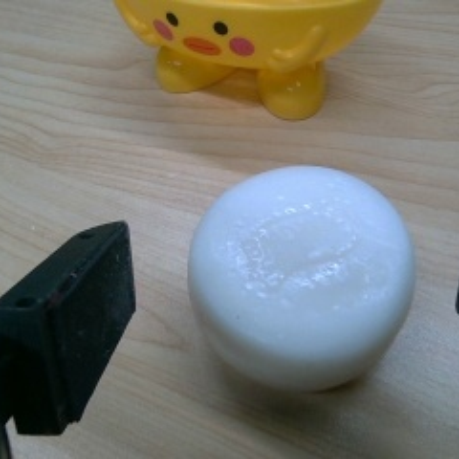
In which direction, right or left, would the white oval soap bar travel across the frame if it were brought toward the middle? left
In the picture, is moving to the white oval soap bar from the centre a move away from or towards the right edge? towards
